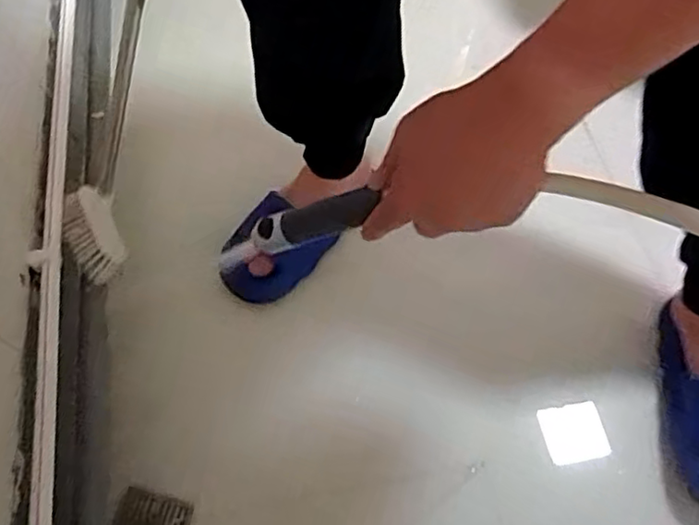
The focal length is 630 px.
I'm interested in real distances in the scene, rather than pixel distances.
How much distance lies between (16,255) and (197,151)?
1.042 feet

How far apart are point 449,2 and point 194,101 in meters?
0.742

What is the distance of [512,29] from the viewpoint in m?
1.430

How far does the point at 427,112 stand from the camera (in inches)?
15.83

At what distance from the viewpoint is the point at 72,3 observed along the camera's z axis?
3.327 feet

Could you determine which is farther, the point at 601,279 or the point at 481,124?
the point at 601,279

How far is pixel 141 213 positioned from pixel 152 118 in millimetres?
146

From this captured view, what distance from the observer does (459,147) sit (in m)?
0.381

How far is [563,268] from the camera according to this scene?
1018 mm

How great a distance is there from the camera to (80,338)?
0.780m

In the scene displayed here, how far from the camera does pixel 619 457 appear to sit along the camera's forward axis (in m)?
0.846

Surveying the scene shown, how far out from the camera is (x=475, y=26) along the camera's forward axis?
56.66 inches

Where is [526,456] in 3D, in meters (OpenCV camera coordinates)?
(0.259, 0.284, 0.948)

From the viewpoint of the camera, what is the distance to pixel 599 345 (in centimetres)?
94.4

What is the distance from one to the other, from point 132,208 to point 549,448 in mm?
700

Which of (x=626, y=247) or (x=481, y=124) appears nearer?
(x=481, y=124)

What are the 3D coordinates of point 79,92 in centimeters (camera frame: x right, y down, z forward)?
(-43.1, -27.0, 99.5)

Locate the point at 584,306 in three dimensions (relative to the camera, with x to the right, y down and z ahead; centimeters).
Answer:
(35.8, 6.6, 98.3)

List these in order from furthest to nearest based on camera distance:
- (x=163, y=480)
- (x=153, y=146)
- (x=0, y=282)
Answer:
(x=153, y=146), (x=163, y=480), (x=0, y=282)

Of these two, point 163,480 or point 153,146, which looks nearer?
point 163,480

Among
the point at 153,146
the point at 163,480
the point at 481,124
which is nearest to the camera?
the point at 481,124

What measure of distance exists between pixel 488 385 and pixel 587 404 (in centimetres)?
15.7

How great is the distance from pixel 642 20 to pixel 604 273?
711 mm
